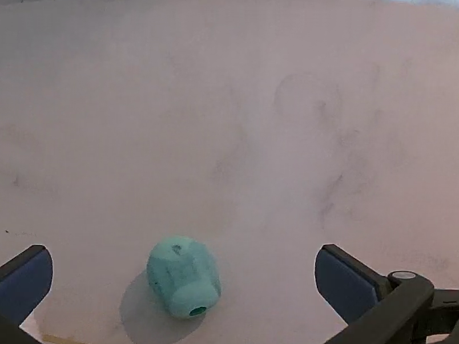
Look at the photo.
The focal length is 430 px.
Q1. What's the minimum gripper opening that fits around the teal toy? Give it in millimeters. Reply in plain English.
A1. Around 32 millimeters across.

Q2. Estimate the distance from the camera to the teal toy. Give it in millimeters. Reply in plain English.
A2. Roughly 177 millimeters.

